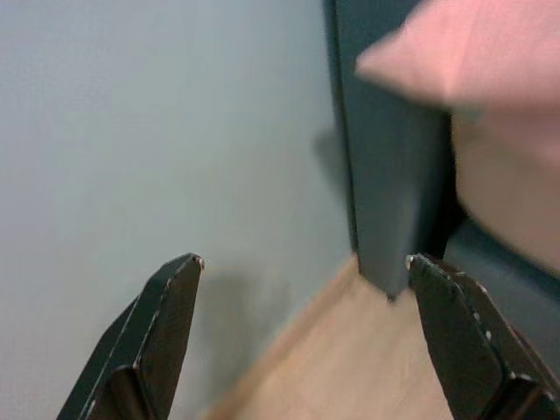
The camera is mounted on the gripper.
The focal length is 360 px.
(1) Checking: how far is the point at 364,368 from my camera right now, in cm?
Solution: About 63.9 centimetres
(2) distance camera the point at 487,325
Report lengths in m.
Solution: About 0.074 metres
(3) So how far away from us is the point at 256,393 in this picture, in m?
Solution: About 0.641 metres
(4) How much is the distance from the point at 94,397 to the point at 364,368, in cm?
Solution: About 65.5 centimetres
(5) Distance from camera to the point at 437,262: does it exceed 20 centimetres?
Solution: No
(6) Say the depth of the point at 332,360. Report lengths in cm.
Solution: About 66.2 centimetres
